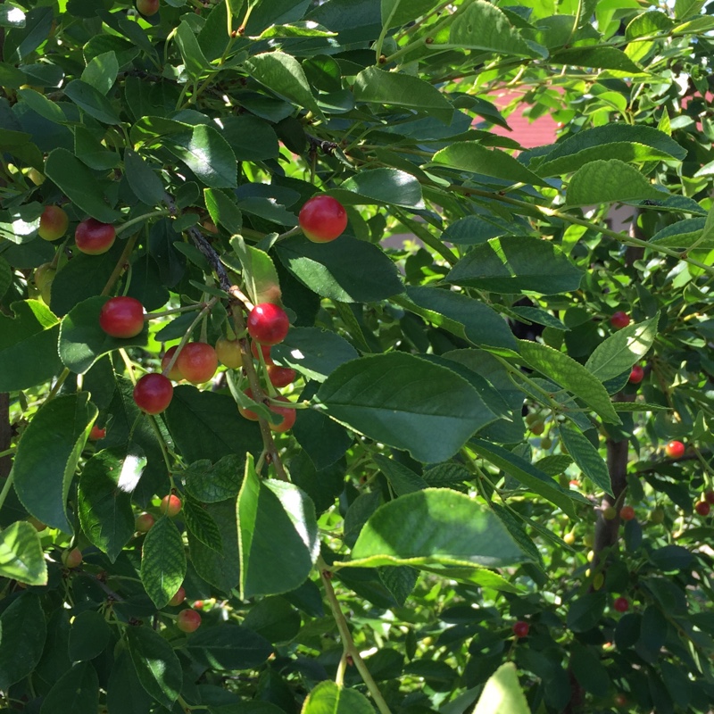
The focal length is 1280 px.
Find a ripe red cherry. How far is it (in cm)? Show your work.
Location: (322, 219)
Opposite edges: (303, 230), (344, 206)
Span in pixels = √((344 - 303)² + (230 - 206)²) = 48 px
Physical span ≈ 1.9 cm
Depth = focal length · physical span / span in pixels = 1280 · 1.9 / 48 = 50.7 cm
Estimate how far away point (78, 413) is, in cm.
50.9
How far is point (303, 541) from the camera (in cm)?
43.2
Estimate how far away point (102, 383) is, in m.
0.591
